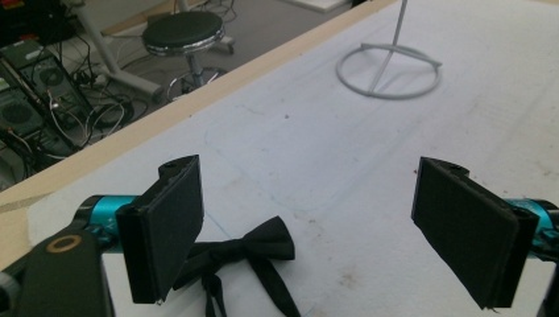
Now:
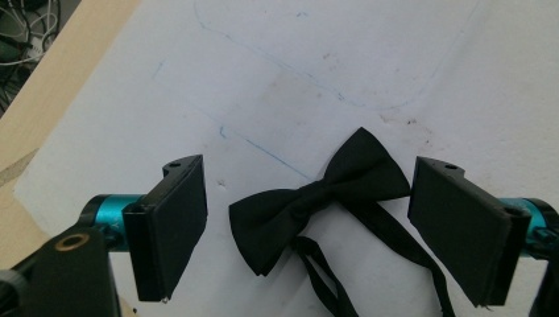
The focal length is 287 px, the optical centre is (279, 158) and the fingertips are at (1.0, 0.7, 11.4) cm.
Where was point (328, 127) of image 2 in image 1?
[258, 213]
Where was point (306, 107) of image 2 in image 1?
[249, 198]
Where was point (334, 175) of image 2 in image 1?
[250, 237]
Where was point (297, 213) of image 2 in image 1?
[215, 254]
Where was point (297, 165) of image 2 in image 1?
[229, 232]
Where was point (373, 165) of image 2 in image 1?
[277, 239]
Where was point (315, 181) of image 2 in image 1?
[236, 239]
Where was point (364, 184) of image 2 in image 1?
[268, 248]
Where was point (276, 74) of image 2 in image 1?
[238, 177]
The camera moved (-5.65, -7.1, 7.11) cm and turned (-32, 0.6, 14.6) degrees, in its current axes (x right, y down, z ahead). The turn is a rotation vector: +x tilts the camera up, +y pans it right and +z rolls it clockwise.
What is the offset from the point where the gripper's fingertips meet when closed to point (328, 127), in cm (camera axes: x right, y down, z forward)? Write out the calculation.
Match in image 1: (258, 213)
Lens distortion: small
Without the rotation = (258, 213) rotated by (32, -0.6, -14.6) degrees = (248, 53)
Parallax in x = 248 - 328 = -80 px
Pixels from centre = 248 - 279 = -31 px
Depth = (focal length * move right - pixels from centre * move ahead) / parallax = (287 * (-5.65) - (-31) * 7.11) / (-80) = (-1621.55 - (-220.41)) / (-80) = -1401.14 / (-80) = 17.5 cm
Right of the camera = (x - centre x) * depth / focal length = (328 - 279) * 17.5 / 287 = 3.0 cm
Down from the camera = (y - centre y) * depth / focal length = (127 - 158) * 17.5 / 287 = -1.9 cm
Offset = (right, down, depth) - fingertips = (3.0, -1.9, 17.5) - (1.0, 0.7, 11.4) = (2.0, -2.6, 6.1) cm
Between the fingers? no
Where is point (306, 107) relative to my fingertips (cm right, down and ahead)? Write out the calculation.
Match in image 1: (249, 198)
Lens distortion: small
Without the rotation = (249, 198) rotated by (32, -0.6, -14.6) degrees = (234, 39)
Parallax in x = 234 - 306 = -72 px
Pixels from centre = 234 - 279 = -45 px
Depth = (focal length * move right - pixels from centre * move ahead) / parallax = (287 * (-5.65) - (-45) * 7.11) / (-72) = (-1621.55 - (-319.95)) / (-72) = -1301.6 / (-72) = 18.1 cm
Right of the camera = (x - centre x) * depth / focal length = (306 - 279) * 18.1 / 287 = 1.7 cm
Down from the camera = (y - centre y) * depth / focal length = (107 - 158) * 18.1 / 287 = -3.2 cm
Offset = (right, down, depth) - fingertips = (1.7, -3.2, 18.1) - (1.0, 0.7, 11.4) = (0.7, -3.9, 6.7) cm
Between the fingers? no
